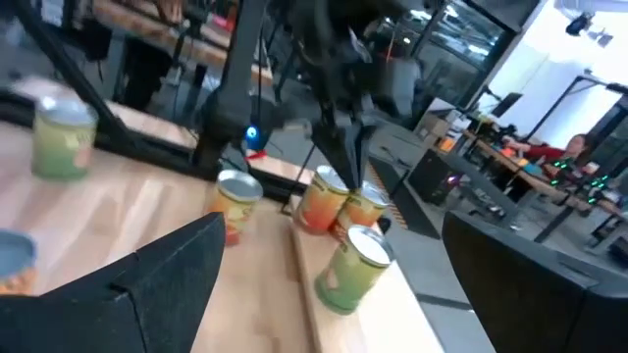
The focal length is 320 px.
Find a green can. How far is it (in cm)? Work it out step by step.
Pixel: (64, 128)
Edge pixels: (61, 180), (67, 99)
Span in pixels = sqrt((67 - 61)^2 + (180 - 99)^2) = 81 px
Real span: about 11.2 cm
Depth = focal length * real span / span in pixels = 320 * 11.2 / 81 = 44.2 cm
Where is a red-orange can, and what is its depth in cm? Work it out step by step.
Pixel: (326, 195)
Edge pixels: (305, 192), (340, 209)
Span in pixels = sqrt((340 - 305)^2 + (209 - 192)^2) = 39 px
Real span: about 6.1 cm
Depth = focal length * real span / span in pixels = 320 * 6.1 / 39 = 50.1 cm
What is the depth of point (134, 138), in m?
0.56
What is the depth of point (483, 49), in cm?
466.7
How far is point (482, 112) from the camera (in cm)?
393.8
